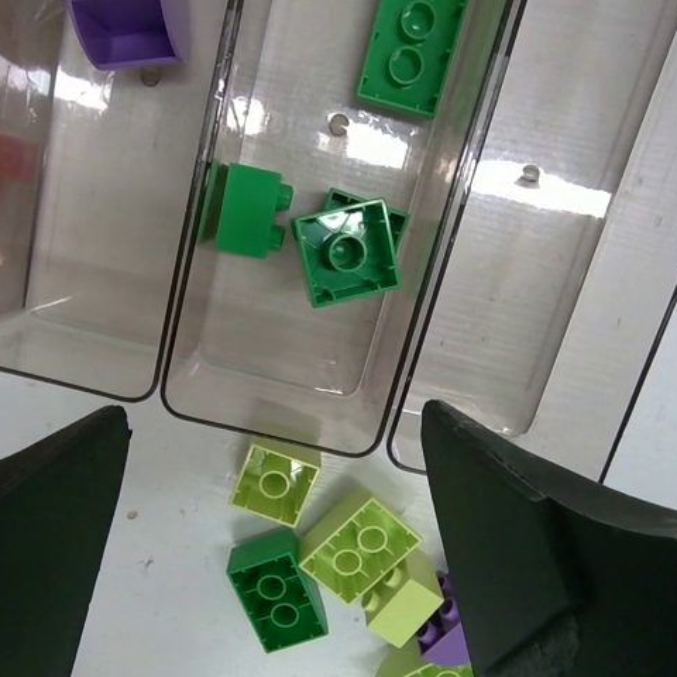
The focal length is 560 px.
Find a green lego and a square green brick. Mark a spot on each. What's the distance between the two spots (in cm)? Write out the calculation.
Green lego: pixel (413, 41), depth ≈ 20.7 cm
Square green brick: pixel (279, 473), depth ≈ 23.9 cm
Offset across the image ≈ 17.6 cm
Depth offset = 23.9 - 20.7 = 3.2 cm
Straight-line distance = sqrt(offset across the image^2 + depth offset^2) = sqrt(17.6^2 + 3.2^2) = 17.9 cm
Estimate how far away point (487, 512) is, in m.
0.099
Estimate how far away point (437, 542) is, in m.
0.268
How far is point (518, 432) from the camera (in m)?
0.254
